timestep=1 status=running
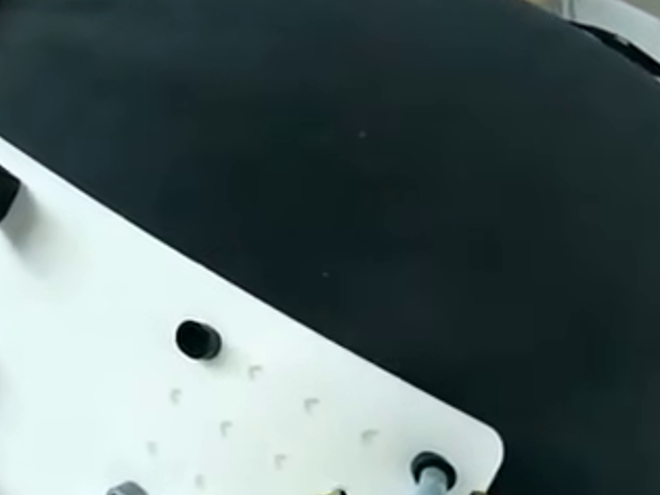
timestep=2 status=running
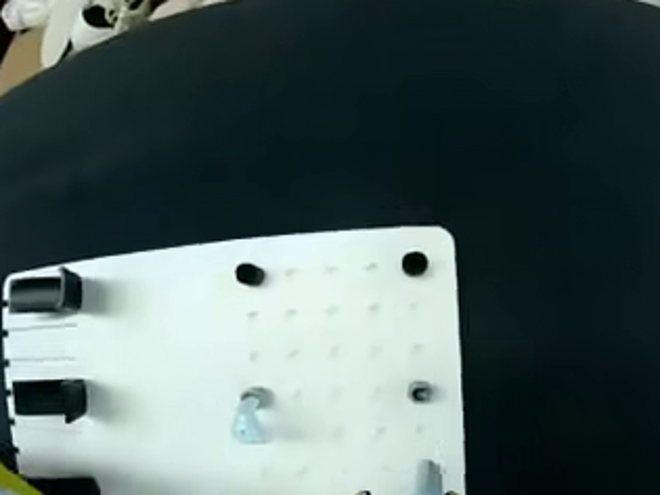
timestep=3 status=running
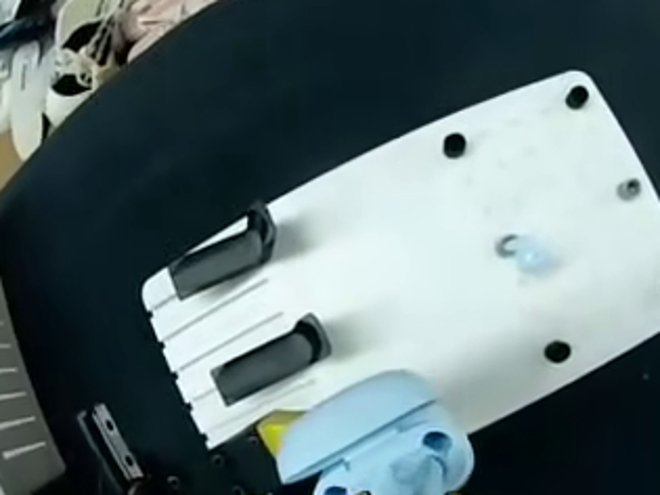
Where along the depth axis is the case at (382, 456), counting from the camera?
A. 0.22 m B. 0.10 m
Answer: B. 0.10 m
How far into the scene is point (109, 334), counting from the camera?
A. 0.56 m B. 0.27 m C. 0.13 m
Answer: B. 0.27 m
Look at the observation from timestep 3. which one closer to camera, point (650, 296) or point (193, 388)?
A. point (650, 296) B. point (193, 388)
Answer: A. point (650, 296)
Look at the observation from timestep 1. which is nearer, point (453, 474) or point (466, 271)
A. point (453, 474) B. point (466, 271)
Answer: A. point (453, 474)
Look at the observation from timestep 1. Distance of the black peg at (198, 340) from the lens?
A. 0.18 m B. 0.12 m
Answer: B. 0.12 m
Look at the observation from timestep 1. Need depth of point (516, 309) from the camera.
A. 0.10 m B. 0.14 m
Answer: B. 0.14 m
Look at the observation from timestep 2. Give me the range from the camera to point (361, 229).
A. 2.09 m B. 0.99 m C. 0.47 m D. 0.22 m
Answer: D. 0.22 m
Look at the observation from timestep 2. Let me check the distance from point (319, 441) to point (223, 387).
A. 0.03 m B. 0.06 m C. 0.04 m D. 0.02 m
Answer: B. 0.06 m
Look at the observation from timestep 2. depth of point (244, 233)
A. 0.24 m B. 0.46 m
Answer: A. 0.24 m
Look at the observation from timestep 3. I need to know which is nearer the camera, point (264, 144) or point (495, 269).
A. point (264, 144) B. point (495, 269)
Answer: B. point (495, 269)
